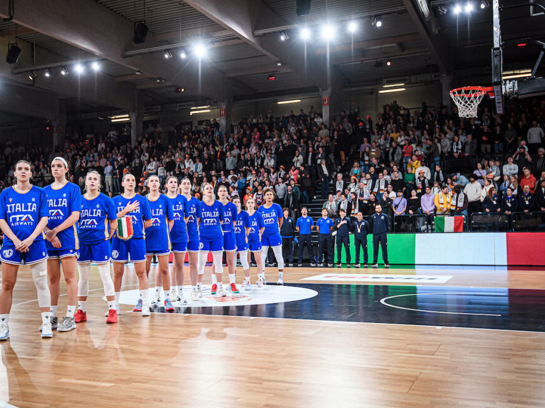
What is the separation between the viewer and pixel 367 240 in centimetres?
1664

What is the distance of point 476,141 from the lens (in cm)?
1829

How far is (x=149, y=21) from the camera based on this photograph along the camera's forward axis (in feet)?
65.2

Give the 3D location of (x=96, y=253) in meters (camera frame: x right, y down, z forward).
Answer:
(-2.31, 0.64, 6.44)

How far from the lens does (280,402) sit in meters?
3.40

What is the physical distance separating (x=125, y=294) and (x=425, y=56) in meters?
20.1

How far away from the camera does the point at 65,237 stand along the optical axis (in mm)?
5907

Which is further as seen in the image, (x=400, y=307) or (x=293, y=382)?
(x=400, y=307)

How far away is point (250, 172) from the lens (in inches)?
797

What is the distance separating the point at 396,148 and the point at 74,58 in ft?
47.6

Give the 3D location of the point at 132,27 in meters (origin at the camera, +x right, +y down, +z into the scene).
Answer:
(-5.80, -7.34, 20.40)

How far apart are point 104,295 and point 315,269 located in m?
7.12

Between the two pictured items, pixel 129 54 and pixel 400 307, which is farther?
pixel 129 54

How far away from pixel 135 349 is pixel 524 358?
3.71 metres

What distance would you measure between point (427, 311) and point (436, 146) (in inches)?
507

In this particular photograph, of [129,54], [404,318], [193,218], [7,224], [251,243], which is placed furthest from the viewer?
[129,54]

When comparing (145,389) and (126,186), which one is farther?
(126,186)

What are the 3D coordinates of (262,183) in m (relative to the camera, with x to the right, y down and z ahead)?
(-0.40, -0.80, 19.26)

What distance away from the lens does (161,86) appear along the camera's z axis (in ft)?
94.0

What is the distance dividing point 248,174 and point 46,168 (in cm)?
1341

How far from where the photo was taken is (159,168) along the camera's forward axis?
23.5 metres

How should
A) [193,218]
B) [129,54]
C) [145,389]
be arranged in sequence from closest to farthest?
[145,389]
[193,218]
[129,54]

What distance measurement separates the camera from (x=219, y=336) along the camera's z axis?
5598 mm
